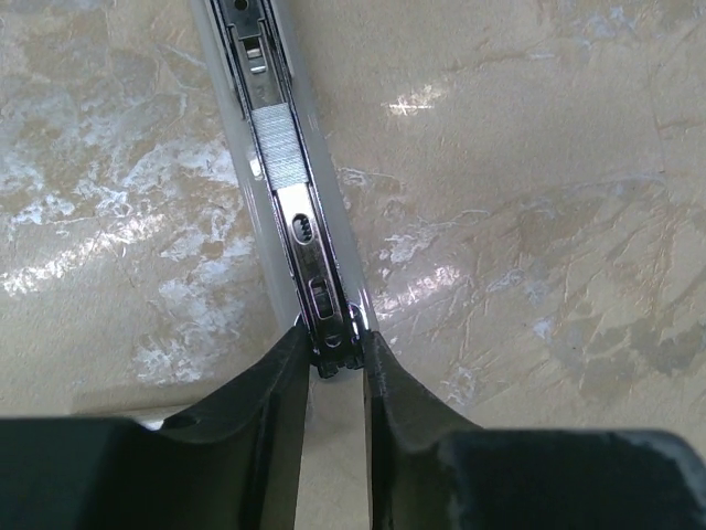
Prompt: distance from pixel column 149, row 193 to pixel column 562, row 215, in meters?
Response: 0.164 m

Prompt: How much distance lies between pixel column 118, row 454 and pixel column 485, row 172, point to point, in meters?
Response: 0.165 m

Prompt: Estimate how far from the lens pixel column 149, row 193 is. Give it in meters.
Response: 0.155 m

